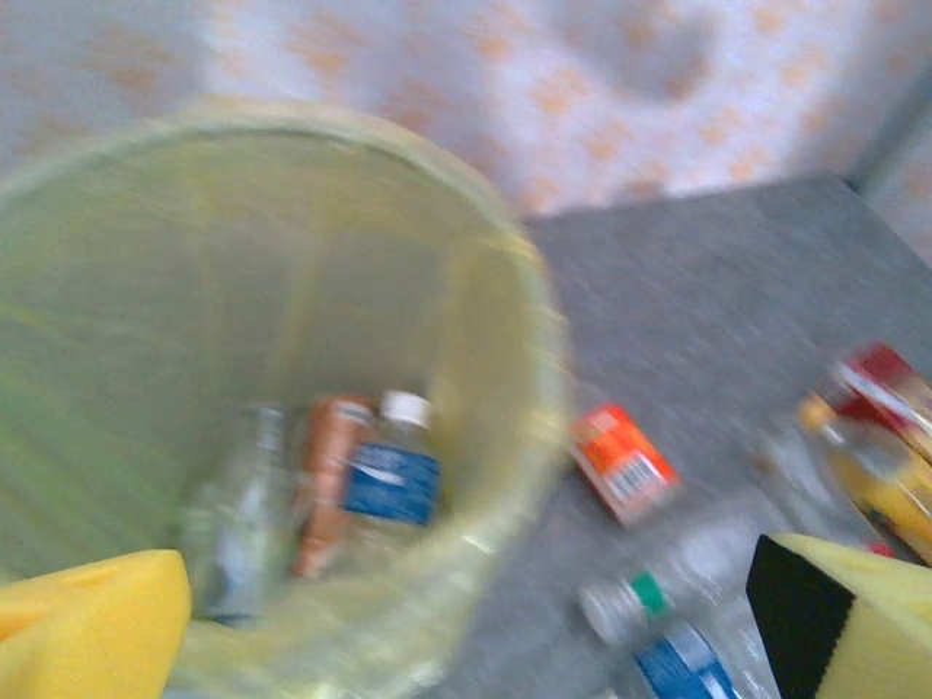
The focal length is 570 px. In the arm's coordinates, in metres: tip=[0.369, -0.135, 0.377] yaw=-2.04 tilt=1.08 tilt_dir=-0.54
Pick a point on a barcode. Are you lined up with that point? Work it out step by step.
Barcode: pixel (635, 476)
Where the gripper would land if lowered straight down: (430, 653)
Error right in the image ≈ 0.165 m
Error up in the image ≈ 0.148 m
Image right, in the arm's axes = (cos(yaw), sin(yaw)) = (cos(-2.04), sin(-2.04)) = (-0.452, -0.892)
Image up, in the arm's axes = (-sin(yaw), cos(yaw)) = (0.892, -0.452)
Move = error right × image right + error up × image up = 0.165 × (-0.452, -0.892) + 0.148 × (0.892, -0.452) = (0.057, -0.214) m
Goal = tip + move = (0.369, -0.135) + (0.057, -0.214) = (0.426, -0.349) m
Distance to move = √(0.057² + (-0.214)²) = 0.221 m
Lined up (within 0.02 m)? 0.221 ≥ 0.02, so no
